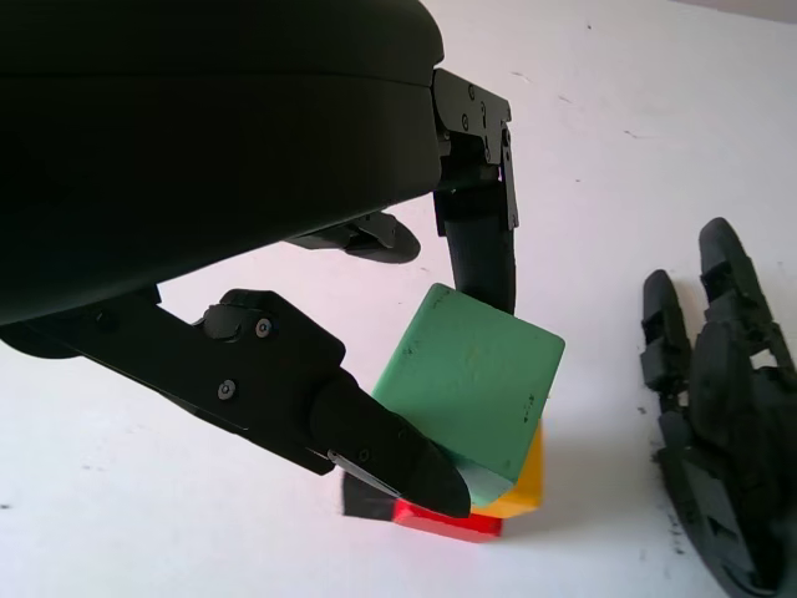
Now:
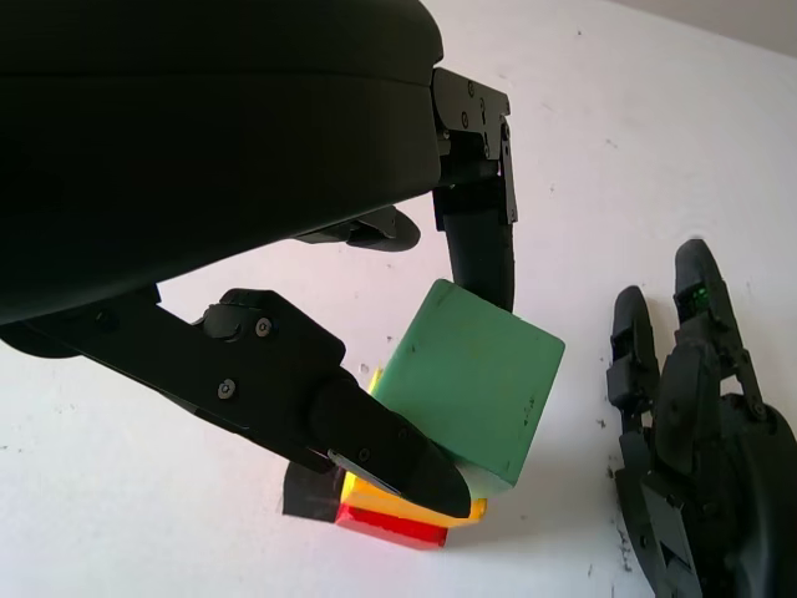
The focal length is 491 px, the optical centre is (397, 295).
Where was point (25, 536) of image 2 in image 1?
[111, 546]
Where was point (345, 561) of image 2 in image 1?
[404, 556]
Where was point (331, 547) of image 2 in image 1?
[390, 544]
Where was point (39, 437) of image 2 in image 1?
[114, 456]
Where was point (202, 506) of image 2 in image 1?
[266, 511]
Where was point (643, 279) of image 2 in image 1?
[671, 264]
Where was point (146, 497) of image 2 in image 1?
[214, 506]
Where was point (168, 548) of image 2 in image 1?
[239, 552]
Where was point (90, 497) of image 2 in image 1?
[164, 509]
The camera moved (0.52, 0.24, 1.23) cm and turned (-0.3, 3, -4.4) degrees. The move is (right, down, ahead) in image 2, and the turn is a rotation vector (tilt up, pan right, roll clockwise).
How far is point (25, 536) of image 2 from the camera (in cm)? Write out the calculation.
Same point in image 1: (111, 546)
Lens distortion: small
Corrected for the turn = (111, 546) rotated by (0.3, -3, 4.4) degrees = (57, 527)
Shift in x = 57 - 25 = 32 px
Pixels from centre = 57 - 397 = -340 px
Depth = (focal length · move right - pixels from centre · move ahead) / shift = (491 · 0.52 - (-340) · 1.23) / 32 = (255.32 - (-418.2)) / 32 = 673.52 / 32 = 21.0 cm
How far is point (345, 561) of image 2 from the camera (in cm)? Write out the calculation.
Same point in image 1: (404, 556)
Lens distortion: small
Corrected for the turn = (404, 556) rotated by (0.3, -3, 4.4) degrees = (358, 552)
Shift in x = 358 - 345 = 13 px
Pixels from centre = 358 - 397 = -39 px
Depth = (focal length · move right - pixels from centre · move ahead) / shift = (491 · 0.52 - (-39) · 1.23) / 13 = (255.32 - (-47.97)) / 13 = 303.29 / 13 = 23.3 cm
